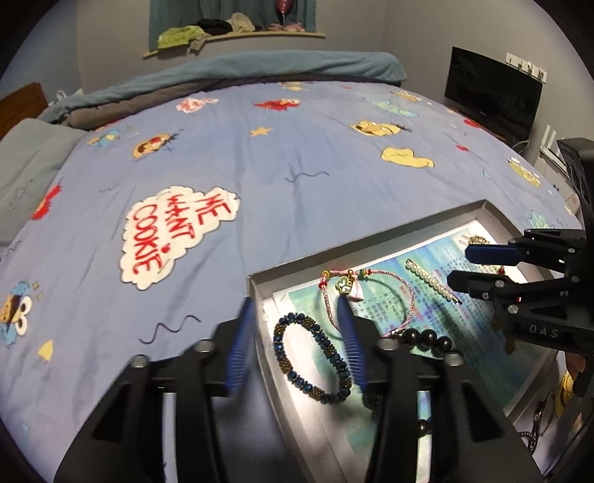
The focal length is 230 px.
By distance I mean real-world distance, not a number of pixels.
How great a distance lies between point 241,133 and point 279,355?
1.302 ft

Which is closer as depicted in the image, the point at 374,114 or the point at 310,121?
the point at 310,121

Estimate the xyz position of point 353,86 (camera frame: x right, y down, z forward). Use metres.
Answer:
(0.229, -0.651, 0.750)

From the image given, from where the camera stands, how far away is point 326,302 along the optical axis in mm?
174

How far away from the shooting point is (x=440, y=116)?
0.573 meters

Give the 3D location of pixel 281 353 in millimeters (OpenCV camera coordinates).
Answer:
(-11, 76, 148)

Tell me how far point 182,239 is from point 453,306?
0.885 feet

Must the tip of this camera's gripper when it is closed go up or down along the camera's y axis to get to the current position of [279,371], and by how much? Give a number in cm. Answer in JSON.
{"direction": "down", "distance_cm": 5.0}

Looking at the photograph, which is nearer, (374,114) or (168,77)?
(374,114)

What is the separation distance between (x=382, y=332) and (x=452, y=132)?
1.983 ft

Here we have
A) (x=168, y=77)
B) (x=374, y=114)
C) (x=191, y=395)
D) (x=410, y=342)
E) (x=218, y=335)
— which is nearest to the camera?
(x=191, y=395)

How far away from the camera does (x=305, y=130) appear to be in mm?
402

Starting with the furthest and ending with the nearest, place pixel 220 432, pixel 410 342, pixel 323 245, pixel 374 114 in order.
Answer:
pixel 374 114
pixel 323 245
pixel 410 342
pixel 220 432

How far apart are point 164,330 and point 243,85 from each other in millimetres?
976

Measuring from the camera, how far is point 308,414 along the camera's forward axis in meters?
0.119

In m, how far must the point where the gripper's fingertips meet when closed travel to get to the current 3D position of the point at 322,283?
0.056

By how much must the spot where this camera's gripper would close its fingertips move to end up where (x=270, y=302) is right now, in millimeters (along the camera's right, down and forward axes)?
(-21, 10, 45)

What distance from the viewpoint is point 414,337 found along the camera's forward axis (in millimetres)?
141

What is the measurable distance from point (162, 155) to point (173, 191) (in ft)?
0.491

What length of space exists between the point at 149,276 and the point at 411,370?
0.719 feet

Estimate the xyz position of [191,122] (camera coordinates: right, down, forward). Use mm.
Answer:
(-262, -304, 461)

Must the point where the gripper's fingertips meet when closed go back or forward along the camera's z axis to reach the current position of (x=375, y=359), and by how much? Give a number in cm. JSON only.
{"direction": "back", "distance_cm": 5.9}

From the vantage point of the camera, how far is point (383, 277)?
188 millimetres

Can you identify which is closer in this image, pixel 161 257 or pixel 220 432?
pixel 220 432

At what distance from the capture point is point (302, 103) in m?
0.541

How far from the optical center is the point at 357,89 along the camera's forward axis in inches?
28.09

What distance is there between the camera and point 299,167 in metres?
0.304
